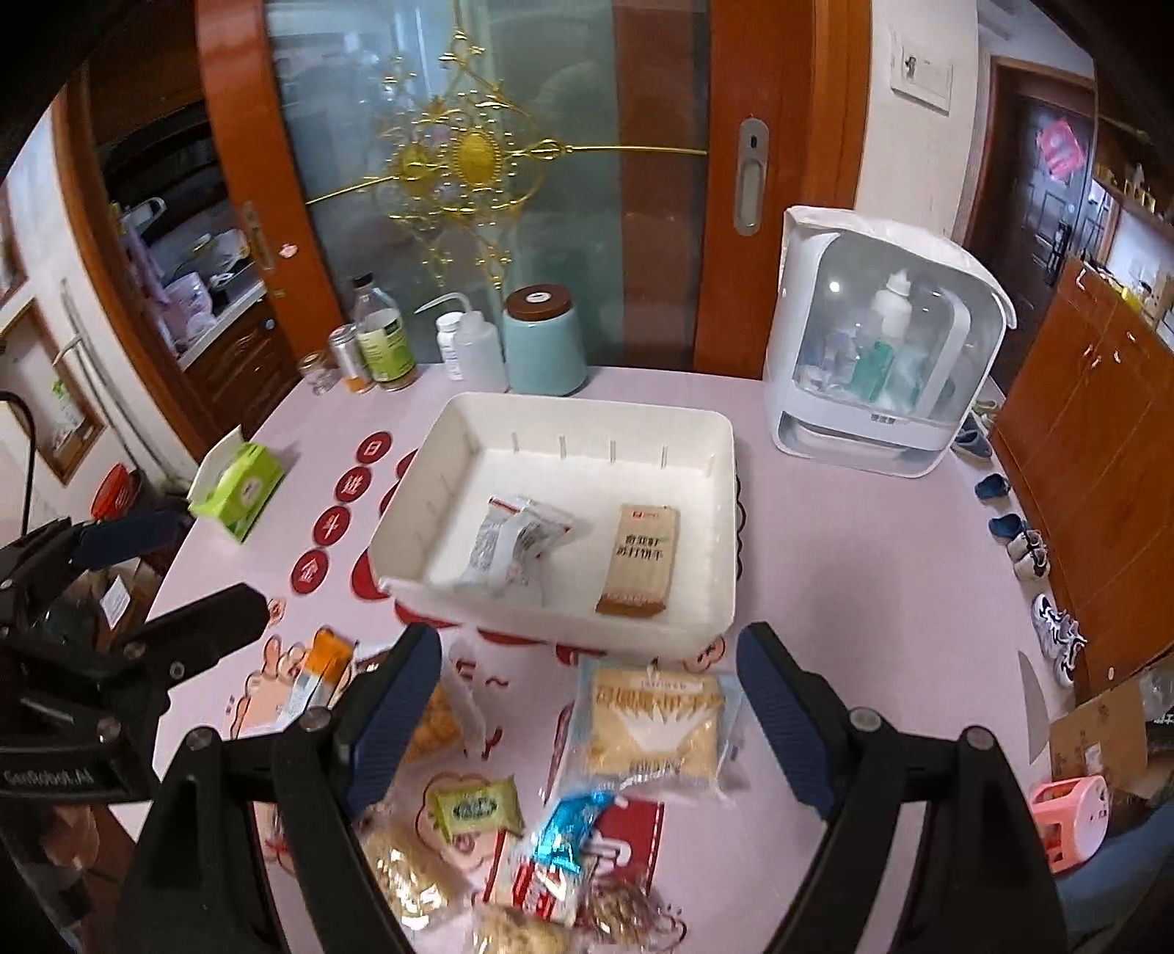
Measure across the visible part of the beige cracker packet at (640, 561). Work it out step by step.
Physical size ≈ 5.9 cm
Endpoints: (612, 555), (672, 568)
Size in pixels = √((672 − 612)² + (568 − 555)²) = 61 px
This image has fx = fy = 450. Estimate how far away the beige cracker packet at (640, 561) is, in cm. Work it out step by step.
Distance = focal length × physical size ÷ size in pixels = 450 × 5.9 ÷ 61 = 43.5 cm
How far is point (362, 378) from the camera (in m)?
0.64
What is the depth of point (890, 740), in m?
0.06
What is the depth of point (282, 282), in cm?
60.6
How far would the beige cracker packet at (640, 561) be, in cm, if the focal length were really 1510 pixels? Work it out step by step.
Distance = focal length × physical size ÷ size in pixels = 1510 × 5.9 ÷ 61 = 146.0 cm
